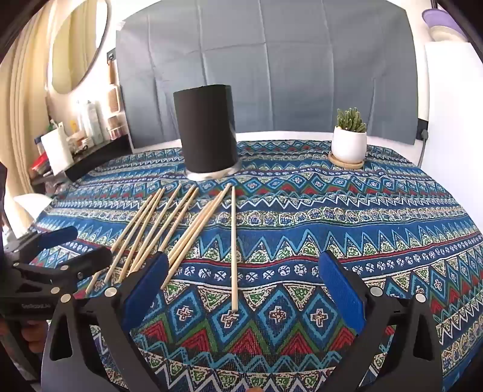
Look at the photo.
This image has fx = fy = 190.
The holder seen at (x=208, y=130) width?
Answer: 100 millimeters.
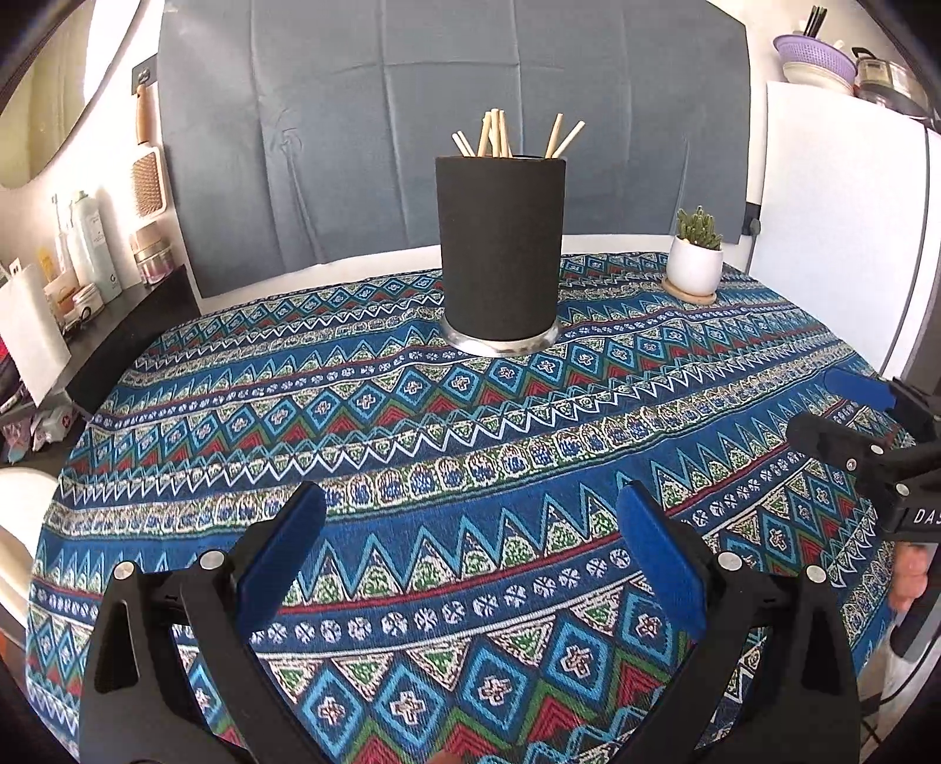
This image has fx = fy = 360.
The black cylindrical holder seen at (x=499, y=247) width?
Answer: 100 millimeters.
